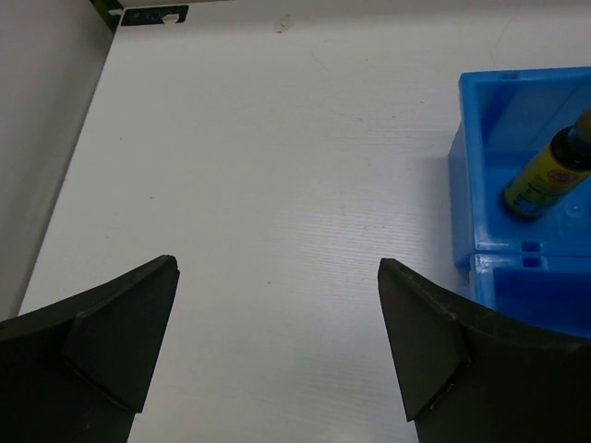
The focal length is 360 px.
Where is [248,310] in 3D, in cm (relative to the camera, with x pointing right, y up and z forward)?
(-4.2, -9.0, 38.2)

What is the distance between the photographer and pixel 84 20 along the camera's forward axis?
553 millimetres

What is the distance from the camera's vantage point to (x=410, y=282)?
11.1 centimetres

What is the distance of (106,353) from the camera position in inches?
3.78

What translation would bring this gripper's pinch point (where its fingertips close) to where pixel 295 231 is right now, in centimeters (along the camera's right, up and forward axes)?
(1.4, 1.0, 25.0)

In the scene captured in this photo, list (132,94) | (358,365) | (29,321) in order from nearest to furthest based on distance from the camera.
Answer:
(29,321) < (358,365) < (132,94)

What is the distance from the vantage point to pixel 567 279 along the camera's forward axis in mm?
254

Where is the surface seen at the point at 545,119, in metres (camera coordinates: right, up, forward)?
(0.232, 0.096, 0.324)

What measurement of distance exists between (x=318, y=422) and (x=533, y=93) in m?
0.343

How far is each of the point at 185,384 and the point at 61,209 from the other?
11.12 inches

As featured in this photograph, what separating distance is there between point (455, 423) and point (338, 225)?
31.6 cm

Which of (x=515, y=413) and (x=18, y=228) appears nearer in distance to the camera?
(x=515, y=413)

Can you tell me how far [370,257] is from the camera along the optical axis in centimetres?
37.5

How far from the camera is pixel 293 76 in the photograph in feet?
1.520

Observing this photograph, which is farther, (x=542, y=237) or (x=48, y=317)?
(x=542, y=237)

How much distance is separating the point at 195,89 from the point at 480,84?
1.148 feet

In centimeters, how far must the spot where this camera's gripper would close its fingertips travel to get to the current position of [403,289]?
5.4

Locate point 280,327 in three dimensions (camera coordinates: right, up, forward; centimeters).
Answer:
(-0.8, -10.4, 37.0)

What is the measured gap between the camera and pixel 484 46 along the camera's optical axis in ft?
1.395

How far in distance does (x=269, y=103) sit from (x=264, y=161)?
81mm

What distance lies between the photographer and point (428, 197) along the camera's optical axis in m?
0.383

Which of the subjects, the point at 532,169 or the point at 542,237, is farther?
the point at 542,237

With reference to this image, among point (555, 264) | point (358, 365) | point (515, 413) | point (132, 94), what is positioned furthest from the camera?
point (132, 94)

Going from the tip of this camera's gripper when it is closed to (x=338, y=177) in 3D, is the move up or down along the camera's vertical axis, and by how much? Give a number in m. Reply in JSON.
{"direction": "up", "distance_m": 0.070}

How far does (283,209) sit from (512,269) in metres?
0.234

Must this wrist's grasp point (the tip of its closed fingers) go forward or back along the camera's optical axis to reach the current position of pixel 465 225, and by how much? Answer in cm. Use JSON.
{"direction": "forward", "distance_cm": 15.5}

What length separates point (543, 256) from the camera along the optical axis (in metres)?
0.242
